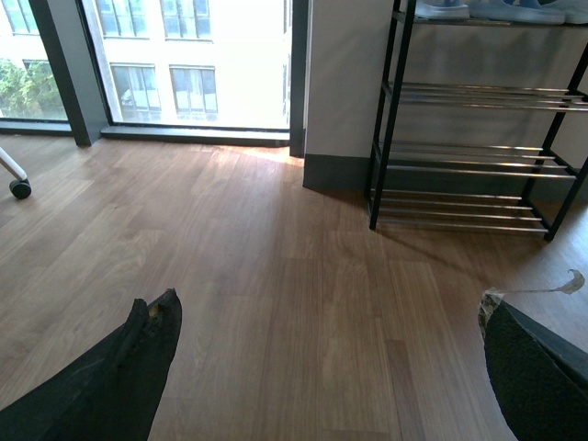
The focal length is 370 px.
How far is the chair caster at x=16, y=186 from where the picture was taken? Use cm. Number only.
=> 115.1
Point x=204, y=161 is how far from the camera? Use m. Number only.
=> 1.415
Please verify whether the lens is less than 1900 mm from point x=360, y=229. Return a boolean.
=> True
